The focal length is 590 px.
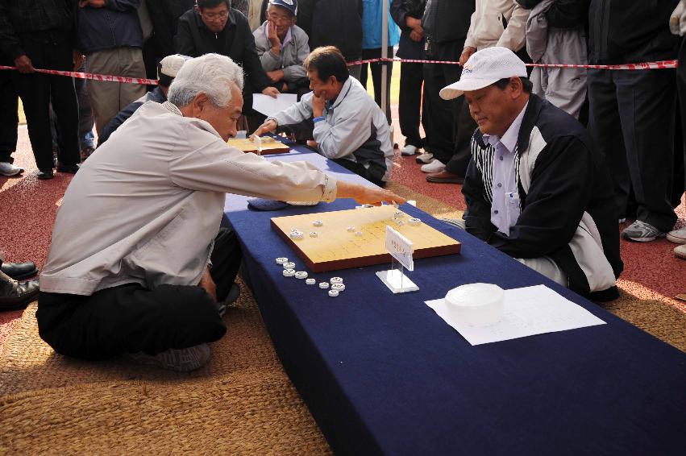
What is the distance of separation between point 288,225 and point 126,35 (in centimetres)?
325

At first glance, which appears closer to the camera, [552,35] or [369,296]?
[369,296]

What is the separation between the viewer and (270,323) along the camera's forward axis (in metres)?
1.70

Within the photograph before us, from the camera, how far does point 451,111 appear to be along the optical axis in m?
4.88

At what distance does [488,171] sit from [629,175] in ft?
4.93

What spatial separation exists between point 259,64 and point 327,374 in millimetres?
3841

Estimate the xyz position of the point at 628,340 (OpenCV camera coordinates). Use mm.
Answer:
(576, 227, 1197)

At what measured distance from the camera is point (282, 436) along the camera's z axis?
1468 mm

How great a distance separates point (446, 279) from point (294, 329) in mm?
412

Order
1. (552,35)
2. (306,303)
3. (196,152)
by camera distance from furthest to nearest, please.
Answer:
(552,35)
(196,152)
(306,303)

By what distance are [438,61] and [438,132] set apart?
63 cm

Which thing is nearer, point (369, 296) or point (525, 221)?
point (369, 296)

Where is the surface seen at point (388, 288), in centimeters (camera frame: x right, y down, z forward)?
(11, 15, 145)

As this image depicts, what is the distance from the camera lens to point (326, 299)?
4.59ft

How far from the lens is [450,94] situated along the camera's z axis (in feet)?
6.97

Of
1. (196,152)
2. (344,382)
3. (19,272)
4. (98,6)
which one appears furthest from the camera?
(98,6)

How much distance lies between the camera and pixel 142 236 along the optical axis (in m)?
1.62

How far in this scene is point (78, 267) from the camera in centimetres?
157

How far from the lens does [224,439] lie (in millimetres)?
1438

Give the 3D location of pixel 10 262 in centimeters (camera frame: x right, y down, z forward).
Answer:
(-161, 17, 287)

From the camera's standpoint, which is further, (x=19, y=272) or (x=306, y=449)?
(x=19, y=272)

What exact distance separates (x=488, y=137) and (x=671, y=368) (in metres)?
1.18

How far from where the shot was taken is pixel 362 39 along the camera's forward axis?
5184 mm
